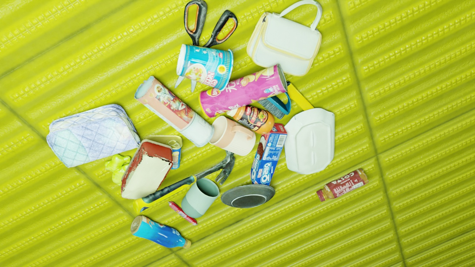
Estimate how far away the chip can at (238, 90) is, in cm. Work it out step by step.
Edge pixels: (200, 105), (284, 76)
Real size across the line of sight ≈ 21.6 cm
Apparent size = √((284 - 200)² + (105 - 76)²) = 89 px
Focal length ≈ 340 px
Depth = focal length · real size / apparent size = 340 · 21.6 / 89 = 82.5 cm
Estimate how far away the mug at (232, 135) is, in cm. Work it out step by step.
Edge pixels: (212, 124), (255, 143)
Real size across the line of sight ≈ 12.7 cm
Apparent size = √((255 - 212)² + (143 - 124)²) = 47 px
Depth = focal length · real size / apparent size = 340 · 12.7 / 47 = 91.9 cm
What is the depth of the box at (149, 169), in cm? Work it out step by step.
Edge pixels: (162, 143), (130, 199)
Real size across the line of sight ≈ 16.6 cm
Apparent size = √((162 - 130)² + (199 - 143)²) = 64 px
Depth = focal length · real size / apparent size = 340 · 16.6 / 64 = 88.2 cm
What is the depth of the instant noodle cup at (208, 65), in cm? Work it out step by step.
Edge pixels: (176, 66), (232, 66)
Real size across the line of sight ≈ 12.8 cm
Apparent size = 232 - 176 = 56 px
Depth = focal length · real size / apparent size = 340 · 12.8 / 56 = 77.7 cm
